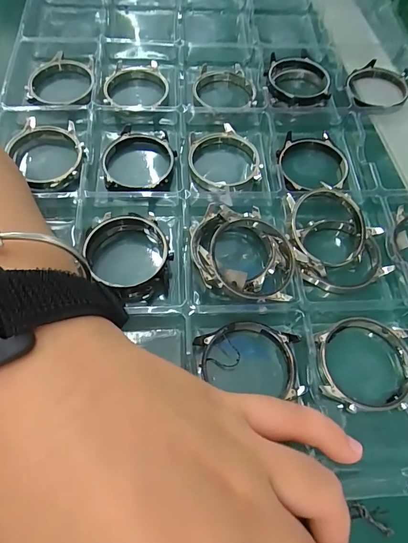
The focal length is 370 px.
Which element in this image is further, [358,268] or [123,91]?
[123,91]

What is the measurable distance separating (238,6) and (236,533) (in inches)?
14.97

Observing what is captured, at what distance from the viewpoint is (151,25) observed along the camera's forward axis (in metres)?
0.330

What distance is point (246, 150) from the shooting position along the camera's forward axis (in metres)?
0.250

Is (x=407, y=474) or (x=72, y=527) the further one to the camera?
(x=407, y=474)

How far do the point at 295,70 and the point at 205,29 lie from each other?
105 mm

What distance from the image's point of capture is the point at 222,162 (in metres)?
0.247

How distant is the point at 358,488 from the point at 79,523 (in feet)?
0.403

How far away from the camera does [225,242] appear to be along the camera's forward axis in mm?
234

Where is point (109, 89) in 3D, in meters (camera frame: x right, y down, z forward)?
(-0.070, -0.134, 0.268)

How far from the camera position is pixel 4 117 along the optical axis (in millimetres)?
242

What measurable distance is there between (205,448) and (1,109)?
23.9 centimetres

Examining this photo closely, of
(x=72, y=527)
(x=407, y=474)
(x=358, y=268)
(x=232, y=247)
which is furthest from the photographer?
(x=232, y=247)

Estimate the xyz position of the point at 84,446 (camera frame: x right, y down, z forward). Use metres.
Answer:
(-0.033, 0.048, 0.100)

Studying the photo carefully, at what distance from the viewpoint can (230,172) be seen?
0.247m

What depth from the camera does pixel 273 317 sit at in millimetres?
196

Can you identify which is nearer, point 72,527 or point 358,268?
point 72,527

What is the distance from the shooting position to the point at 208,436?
11.8 centimetres

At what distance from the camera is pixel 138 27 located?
13.06 inches

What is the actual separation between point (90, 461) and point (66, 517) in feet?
0.048

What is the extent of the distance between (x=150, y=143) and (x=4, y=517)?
21.7cm

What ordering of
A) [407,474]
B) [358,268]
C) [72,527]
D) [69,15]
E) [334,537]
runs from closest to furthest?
[72,527]
[334,537]
[407,474]
[358,268]
[69,15]

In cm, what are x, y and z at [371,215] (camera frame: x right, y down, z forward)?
(10.7, -3.5, 23.2)
